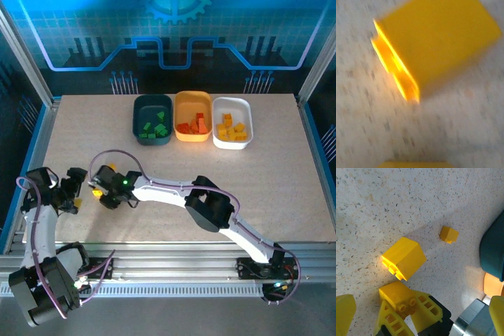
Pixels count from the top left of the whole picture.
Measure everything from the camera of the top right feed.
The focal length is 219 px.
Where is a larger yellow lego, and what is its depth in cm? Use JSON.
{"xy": [433, 35], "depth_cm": 8.0}
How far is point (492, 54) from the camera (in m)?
0.111
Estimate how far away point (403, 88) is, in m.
0.086
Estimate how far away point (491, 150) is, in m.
0.107
